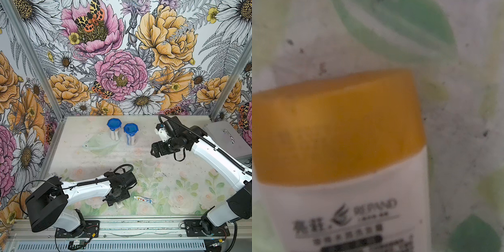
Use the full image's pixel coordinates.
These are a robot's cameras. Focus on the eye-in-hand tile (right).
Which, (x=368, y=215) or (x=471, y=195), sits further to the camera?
(x=471, y=195)

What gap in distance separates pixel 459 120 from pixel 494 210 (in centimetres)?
3.4

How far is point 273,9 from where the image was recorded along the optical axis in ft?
0.242

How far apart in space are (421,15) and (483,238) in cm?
7.4

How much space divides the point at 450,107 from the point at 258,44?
54 millimetres

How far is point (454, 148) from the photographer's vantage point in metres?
0.082

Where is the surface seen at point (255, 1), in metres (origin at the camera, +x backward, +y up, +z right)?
(-0.074, 0.029, -0.029)

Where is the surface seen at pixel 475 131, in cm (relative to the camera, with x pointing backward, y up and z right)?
(-8.0, -0.2, 3.0)

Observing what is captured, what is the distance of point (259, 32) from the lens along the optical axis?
0.076m

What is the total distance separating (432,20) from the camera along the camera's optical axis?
71 millimetres

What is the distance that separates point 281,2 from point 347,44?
0.018 metres

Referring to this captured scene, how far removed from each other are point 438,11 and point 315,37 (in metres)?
0.033

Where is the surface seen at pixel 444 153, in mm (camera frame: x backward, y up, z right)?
(-83, -8, 21)

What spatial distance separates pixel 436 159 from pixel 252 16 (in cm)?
6.1

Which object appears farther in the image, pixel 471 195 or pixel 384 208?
pixel 471 195

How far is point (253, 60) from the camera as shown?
7.8cm

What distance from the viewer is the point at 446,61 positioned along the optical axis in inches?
2.91

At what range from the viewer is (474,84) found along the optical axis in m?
0.075

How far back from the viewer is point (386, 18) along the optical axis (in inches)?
2.83

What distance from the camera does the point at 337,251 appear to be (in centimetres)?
6.1

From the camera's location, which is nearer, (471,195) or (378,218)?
(378,218)
